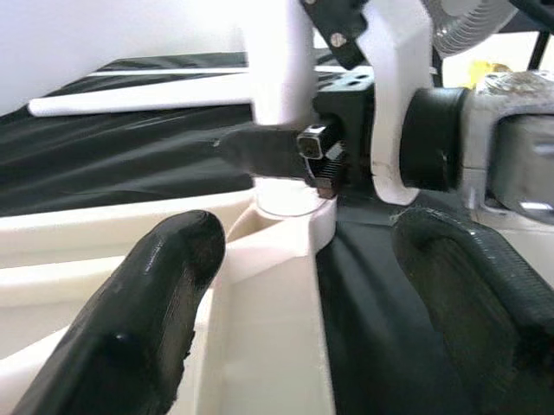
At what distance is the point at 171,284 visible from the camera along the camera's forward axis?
2.61 inches

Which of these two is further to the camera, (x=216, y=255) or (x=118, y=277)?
(x=216, y=255)

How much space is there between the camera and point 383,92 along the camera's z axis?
0.139m

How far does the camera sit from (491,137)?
12.9 centimetres

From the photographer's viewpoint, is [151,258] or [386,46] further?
[386,46]

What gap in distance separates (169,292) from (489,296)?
57 millimetres

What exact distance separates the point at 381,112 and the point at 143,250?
11.1cm

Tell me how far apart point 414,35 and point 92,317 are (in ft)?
0.458

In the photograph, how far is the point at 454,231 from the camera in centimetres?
7.4

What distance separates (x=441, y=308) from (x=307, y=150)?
0.312 ft

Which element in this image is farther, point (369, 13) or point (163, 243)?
point (369, 13)

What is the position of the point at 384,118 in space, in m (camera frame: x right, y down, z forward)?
(0.043, -0.037, 0.145)

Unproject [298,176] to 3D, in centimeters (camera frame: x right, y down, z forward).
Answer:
(0.9, -1.6, 17.9)

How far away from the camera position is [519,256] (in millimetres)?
67

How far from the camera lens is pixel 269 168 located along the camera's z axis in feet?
0.626

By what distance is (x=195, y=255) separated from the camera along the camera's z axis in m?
0.081

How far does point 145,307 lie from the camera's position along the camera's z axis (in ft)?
0.197

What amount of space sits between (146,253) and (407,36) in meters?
0.121

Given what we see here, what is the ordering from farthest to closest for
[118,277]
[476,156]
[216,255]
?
[476,156] > [216,255] > [118,277]

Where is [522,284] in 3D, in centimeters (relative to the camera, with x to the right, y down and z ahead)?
(4.1, 1.3, 6.0)

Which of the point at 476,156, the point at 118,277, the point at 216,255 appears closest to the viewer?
the point at 118,277

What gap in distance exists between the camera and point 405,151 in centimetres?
14.7
